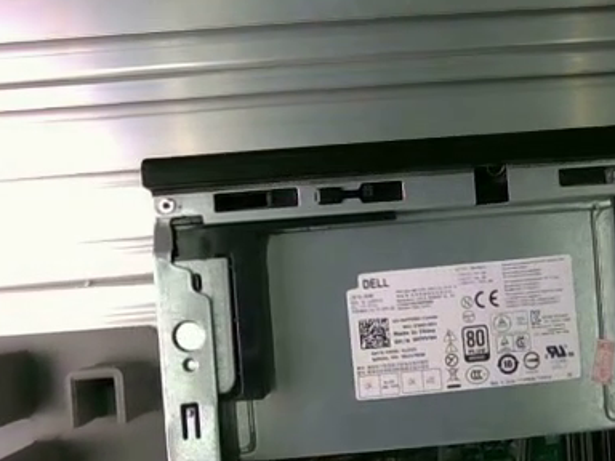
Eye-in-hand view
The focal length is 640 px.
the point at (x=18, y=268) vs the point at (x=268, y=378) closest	the point at (x=268, y=378)
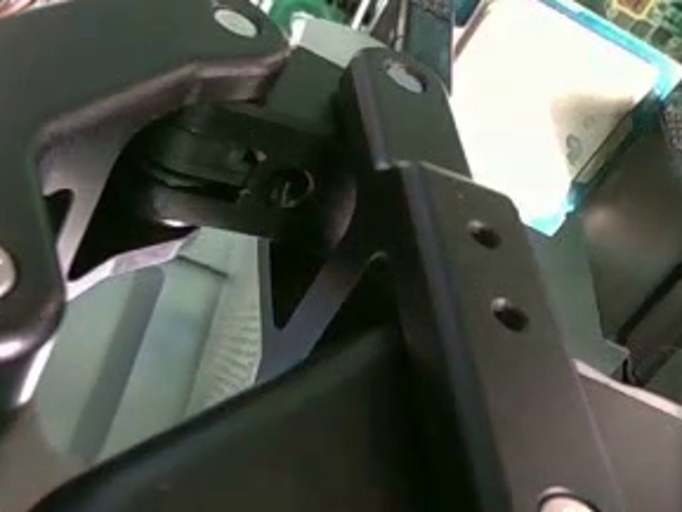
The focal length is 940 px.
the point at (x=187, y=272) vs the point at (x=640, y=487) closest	the point at (x=640, y=487)
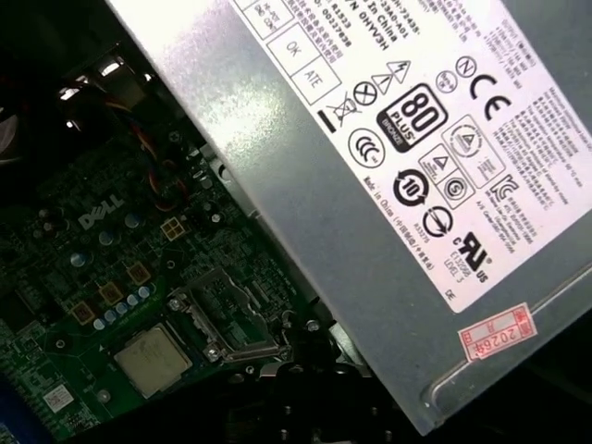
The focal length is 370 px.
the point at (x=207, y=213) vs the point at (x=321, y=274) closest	the point at (x=321, y=274)
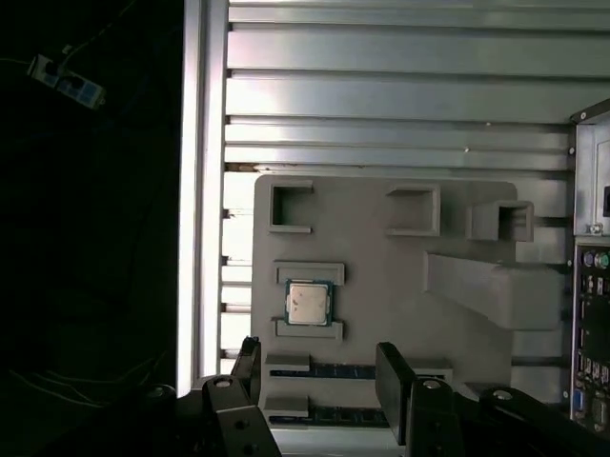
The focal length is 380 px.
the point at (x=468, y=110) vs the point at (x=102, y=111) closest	the point at (x=468, y=110)
